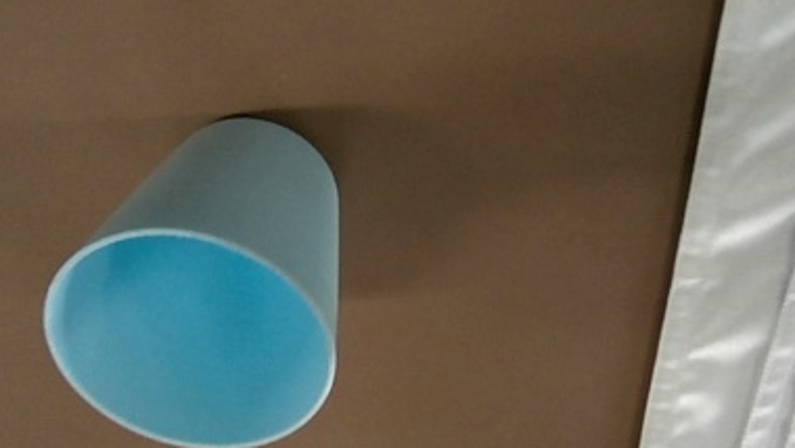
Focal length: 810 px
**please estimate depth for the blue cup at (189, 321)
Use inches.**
In this image, the depth of the blue cup at (189, 321) is roughly 10.3 in.

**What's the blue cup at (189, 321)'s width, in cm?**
The width across the blue cup at (189, 321) works out to 9.4 cm.

